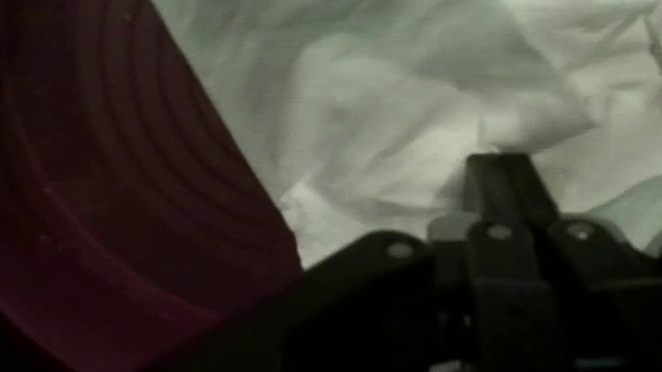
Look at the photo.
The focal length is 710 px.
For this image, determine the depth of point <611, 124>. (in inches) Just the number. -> 6.2
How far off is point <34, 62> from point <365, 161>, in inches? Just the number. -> 3.3
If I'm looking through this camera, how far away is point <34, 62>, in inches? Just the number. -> 6.9
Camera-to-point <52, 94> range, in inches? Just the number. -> 7.0
